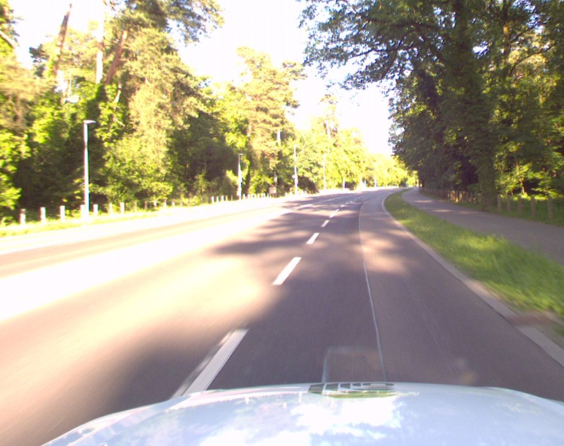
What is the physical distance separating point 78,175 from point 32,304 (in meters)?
27.4

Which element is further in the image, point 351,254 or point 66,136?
point 66,136

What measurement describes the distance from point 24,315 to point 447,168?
42.1 metres

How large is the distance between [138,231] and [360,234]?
327 inches

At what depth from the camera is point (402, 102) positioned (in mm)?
44759

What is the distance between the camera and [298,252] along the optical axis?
12305 mm

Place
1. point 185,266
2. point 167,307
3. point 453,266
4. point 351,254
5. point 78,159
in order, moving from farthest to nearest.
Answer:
1. point 78,159
2. point 351,254
3. point 185,266
4. point 453,266
5. point 167,307

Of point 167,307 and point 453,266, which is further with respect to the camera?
point 453,266

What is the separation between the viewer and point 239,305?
6.93 m

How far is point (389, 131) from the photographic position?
243 feet

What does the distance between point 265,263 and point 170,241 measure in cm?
570

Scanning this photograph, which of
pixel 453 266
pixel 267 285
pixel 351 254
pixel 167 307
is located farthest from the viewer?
pixel 351 254

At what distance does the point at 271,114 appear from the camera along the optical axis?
208ft

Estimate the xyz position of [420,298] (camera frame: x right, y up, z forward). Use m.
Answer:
(1.90, -1.00, 7.01)

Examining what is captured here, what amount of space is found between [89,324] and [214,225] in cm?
1545

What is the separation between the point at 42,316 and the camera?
674 centimetres

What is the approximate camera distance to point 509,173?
32.4m

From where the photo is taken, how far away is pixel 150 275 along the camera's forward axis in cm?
966

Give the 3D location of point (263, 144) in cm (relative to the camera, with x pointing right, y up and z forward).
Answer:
(-181, 871, 5912)

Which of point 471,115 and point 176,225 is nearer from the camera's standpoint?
point 176,225

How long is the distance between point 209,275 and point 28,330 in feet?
11.8

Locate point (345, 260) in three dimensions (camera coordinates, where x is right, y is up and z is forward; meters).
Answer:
(1.35, -0.74, 10.78)

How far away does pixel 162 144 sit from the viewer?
116 feet
